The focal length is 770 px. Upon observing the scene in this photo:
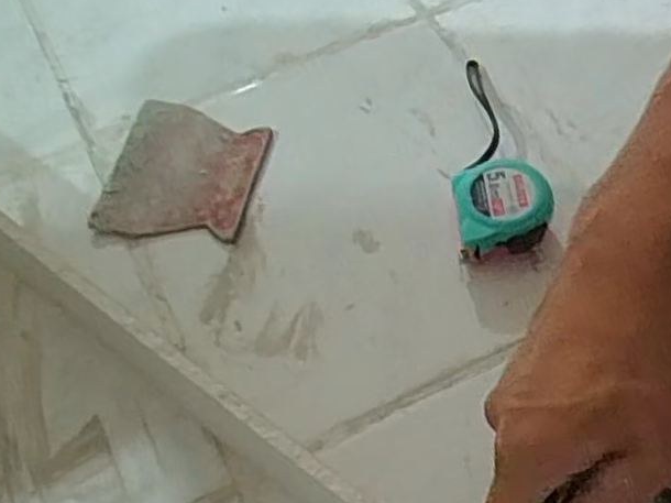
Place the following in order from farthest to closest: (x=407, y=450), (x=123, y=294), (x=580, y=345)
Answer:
(x=123, y=294) > (x=407, y=450) > (x=580, y=345)

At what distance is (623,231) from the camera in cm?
30.8

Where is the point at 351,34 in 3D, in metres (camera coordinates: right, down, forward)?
(0.014, -0.183, 0.665)

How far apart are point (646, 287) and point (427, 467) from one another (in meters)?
0.208

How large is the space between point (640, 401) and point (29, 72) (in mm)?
550

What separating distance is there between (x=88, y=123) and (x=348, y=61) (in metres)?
0.217

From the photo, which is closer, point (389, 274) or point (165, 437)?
point (165, 437)

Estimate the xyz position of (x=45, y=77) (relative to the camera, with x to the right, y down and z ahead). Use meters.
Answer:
(-0.239, -0.143, 0.645)

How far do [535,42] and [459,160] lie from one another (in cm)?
14.5

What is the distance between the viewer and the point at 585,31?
0.660 meters

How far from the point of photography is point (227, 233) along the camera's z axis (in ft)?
1.818

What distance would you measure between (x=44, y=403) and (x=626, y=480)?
1.165 feet

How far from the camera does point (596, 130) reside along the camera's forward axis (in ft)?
1.932

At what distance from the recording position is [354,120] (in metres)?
0.613

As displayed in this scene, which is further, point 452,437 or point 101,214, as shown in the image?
point 101,214

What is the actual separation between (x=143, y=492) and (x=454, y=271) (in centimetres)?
24.9

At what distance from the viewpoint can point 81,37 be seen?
0.674 meters

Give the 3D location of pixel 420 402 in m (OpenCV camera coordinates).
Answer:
(0.054, 0.095, 0.483)

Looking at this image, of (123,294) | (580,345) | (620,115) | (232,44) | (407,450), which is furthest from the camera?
(232,44)

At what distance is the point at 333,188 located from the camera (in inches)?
22.76

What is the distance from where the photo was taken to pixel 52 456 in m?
0.472

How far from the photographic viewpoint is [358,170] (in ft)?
1.932
